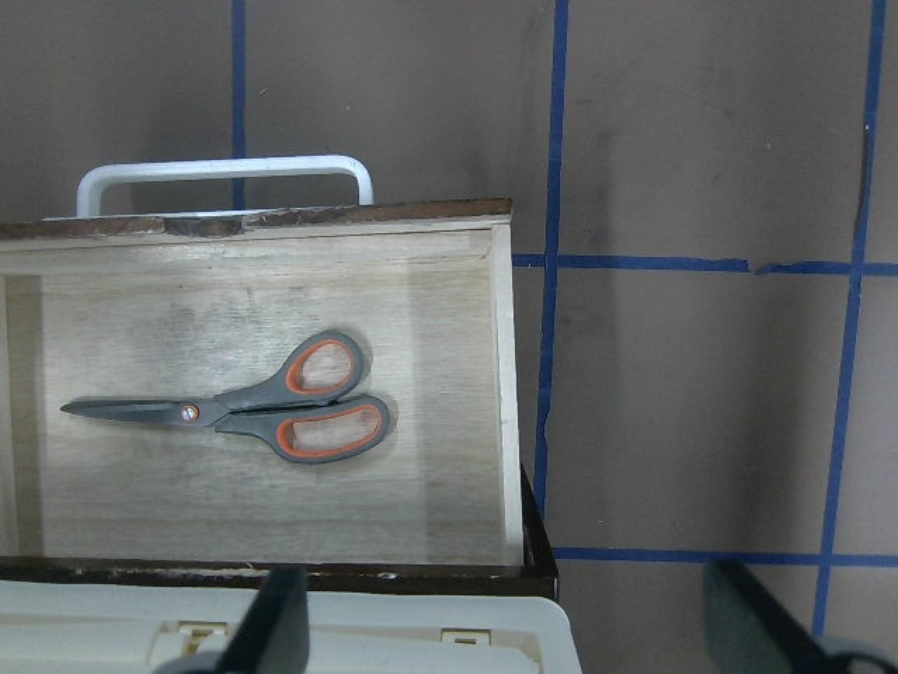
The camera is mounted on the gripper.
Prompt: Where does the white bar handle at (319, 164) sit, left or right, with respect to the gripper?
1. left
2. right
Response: 1

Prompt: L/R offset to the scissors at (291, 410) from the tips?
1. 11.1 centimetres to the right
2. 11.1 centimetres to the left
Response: 2

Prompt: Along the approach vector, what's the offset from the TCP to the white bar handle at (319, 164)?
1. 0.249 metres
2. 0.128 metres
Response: 1

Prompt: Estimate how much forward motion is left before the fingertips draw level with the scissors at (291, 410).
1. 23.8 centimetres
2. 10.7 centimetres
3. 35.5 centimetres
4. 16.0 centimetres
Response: 1

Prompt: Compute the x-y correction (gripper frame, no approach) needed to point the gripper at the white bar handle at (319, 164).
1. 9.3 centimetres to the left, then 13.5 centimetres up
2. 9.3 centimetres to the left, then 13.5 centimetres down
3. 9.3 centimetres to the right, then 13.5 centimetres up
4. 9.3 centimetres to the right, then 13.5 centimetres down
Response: 1

